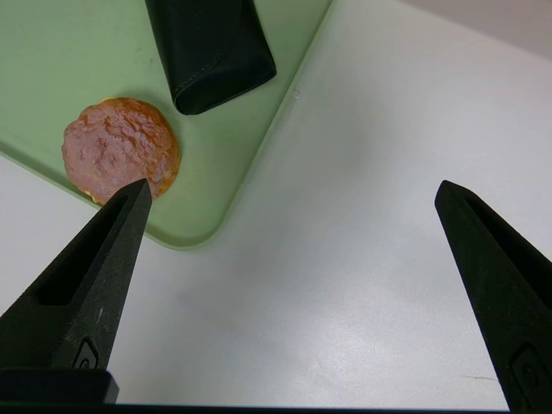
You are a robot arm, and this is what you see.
1. The black pouch at (x=209, y=46) and the green tray at (x=3, y=69): which one is nearer to the camera? Reply in plain English.
The black pouch is closer to the camera.
2. The pinkish bun at (x=119, y=147) and the surface at (x=505, y=280): which one is nearer to the camera? Reply in plain English.
The surface at (x=505, y=280) is closer to the camera.
3. Guess how far the surface at (x=41, y=58) is from the lens. Reply in plain English.
Roughly 0.284 meters from the viewpoint.
4. If you measured straight from the black pouch at (x=209, y=46) to the surface at (x=404, y=348) with a ruler, what would you get? Reply in plain English.
Close to 0.237 meters.
5. Checking: how far is the pinkish bun at (x=119, y=147) from the surface at (x=228, y=108)? Reply in plain English.
Around 0.086 meters.
6. Estimate depth: the surface at (x=548, y=42). Reply in plain English.
Estimated at 0.253 meters.
7. In this image, is the surface at (x=336, y=393) over 0.5 meters away from the camera? (yes/no)
No
